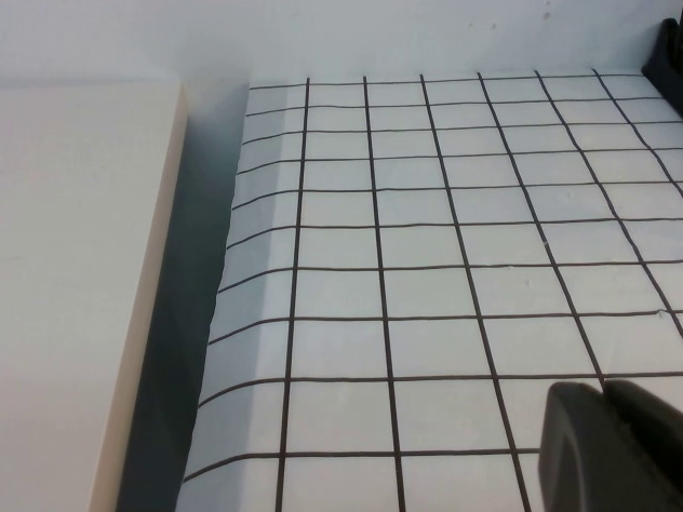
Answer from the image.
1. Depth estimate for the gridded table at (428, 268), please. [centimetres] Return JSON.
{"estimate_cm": 41.4}
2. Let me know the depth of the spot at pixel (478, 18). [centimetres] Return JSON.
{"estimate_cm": 58.3}
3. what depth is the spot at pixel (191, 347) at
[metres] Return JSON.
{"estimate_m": 0.689}
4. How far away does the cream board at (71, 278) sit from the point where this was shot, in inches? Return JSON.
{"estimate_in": 15.4}
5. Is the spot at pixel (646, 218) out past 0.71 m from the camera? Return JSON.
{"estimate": false}
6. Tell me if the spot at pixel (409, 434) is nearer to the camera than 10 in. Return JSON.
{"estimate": false}
